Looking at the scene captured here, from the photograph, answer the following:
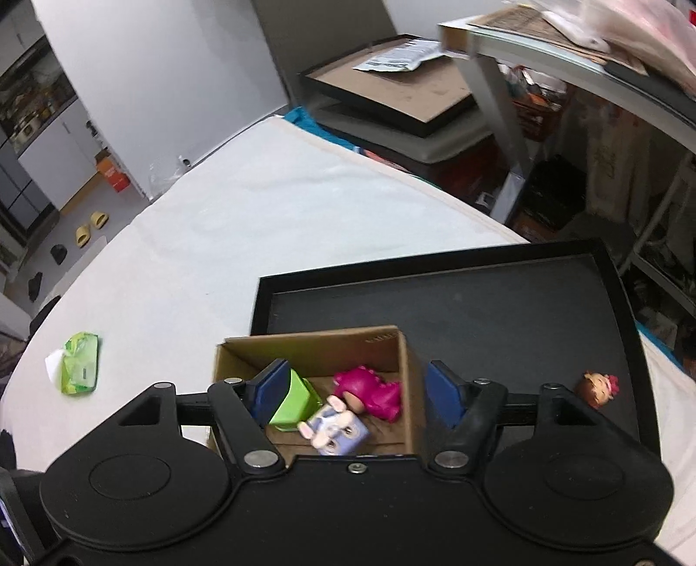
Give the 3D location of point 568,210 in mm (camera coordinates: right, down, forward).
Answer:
(445, -159, 569)

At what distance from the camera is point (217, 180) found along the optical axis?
21.45 inches

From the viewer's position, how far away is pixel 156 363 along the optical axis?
0.358 m

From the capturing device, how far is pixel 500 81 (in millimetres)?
321

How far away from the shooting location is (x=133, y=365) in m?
0.364

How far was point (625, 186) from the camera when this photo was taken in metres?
0.419

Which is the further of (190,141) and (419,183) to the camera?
(190,141)

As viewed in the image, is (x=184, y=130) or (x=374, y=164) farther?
(x=184, y=130)

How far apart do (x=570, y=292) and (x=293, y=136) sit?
1.701 ft

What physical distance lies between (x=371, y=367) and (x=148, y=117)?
4.795ft

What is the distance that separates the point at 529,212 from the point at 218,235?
0.634 metres

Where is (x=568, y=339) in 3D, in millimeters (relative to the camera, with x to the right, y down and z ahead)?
(212, 54, 273)

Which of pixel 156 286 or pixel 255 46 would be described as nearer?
pixel 156 286

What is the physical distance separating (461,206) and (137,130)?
141.2 cm

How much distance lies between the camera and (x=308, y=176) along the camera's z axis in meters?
0.482

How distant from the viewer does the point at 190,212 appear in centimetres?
51.3

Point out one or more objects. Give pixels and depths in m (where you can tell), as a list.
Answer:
- box (313, 348): 0.243 m
- purple cube (337, 430): 0.233 m
- cup (291, 402)

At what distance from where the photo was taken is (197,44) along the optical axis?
1002 mm
